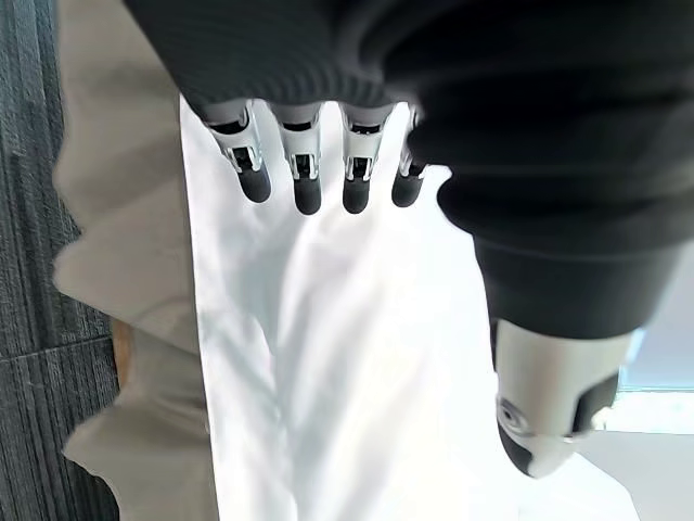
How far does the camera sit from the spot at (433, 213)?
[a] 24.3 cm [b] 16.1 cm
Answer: [a] 24.3 cm
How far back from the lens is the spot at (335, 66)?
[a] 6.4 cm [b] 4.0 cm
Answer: [a] 6.4 cm
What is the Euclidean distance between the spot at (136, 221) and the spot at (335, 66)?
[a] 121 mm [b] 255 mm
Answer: [b] 255 mm
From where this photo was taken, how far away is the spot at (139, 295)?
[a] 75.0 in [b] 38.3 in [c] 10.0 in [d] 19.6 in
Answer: [c] 10.0 in
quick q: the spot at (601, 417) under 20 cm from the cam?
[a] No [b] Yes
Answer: [b] Yes
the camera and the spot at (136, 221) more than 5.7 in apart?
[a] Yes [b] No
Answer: [a] Yes
